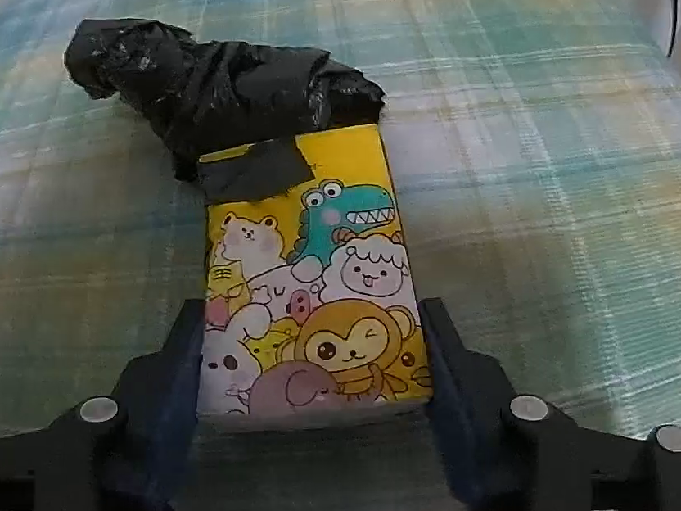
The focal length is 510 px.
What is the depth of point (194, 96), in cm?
15.2
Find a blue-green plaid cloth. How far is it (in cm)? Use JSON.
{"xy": [480, 15], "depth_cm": 20.4}
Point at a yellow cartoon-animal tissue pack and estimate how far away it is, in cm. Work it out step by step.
Position in the image: (312, 269)
Endpoints: (205, 287), (409, 265)
Size in the image = √((409 - 205)² + (287 - 265)²) = 205 px
Physical size ≈ 4.7 cm
Distance = focal length × physical size / size in the image = 510 × 4.7 / 205 = 11.7 cm
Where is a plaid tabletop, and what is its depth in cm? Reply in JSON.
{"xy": [520, 80], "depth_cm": 17.6}
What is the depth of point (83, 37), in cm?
15.0
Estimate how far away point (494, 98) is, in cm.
17.2
